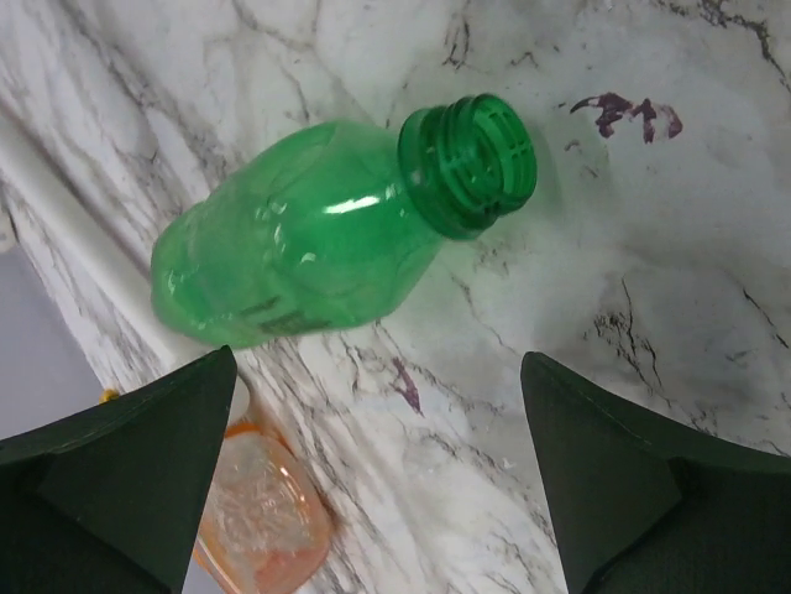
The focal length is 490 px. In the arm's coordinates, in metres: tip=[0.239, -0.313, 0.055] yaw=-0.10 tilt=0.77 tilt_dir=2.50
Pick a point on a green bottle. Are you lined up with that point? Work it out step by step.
Green bottle: pixel (319, 235)
Where the gripper would land if it went straight down: (451, 314)
Gap right in the picture ≈ -0.006 m
Gap up in the picture ≈ 0.045 m
Picture right, in the arm's axes = (cos(yaw), sin(yaw)) = (cos(-0.10), sin(-0.10)) = (0.995, -0.100)
Picture up, in the arm's axes = (-sin(yaw), cos(yaw)) = (0.100, 0.995)
Move = gap right × picture right + gap up × picture up = -0.006 × (0.995, -0.100) + 0.045 × (0.100, 0.995) = (-0.001, 0.045) m
Goal = tip + move = (0.239, -0.313) + (-0.001, 0.045) = (0.238, -0.268) m
Distance to move = √((-0.001)² + 0.045²) = 0.045 m
Lined up (within 0.02 m)? 0.045 ≥ 0.02, so no
